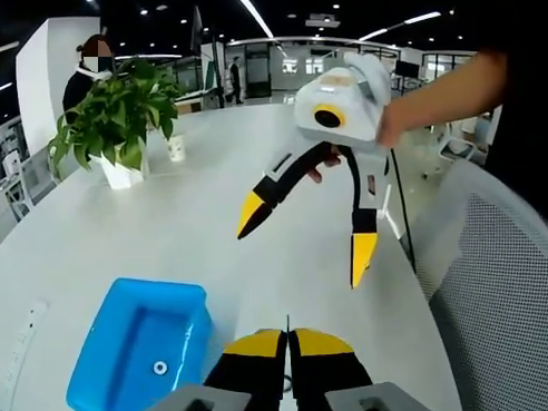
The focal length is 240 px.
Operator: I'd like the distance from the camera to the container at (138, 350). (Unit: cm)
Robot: Approx. 19.3 cm
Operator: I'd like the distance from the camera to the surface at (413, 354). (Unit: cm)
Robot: Approx. 17.2 cm
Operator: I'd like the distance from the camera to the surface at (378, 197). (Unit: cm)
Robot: Approx. 19.8 cm
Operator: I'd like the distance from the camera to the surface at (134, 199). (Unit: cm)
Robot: Approx. 49.5 cm
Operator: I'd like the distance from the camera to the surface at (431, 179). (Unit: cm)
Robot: Approx. 216.3 cm
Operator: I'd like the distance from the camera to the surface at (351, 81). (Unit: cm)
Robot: Approx. 16.4 cm
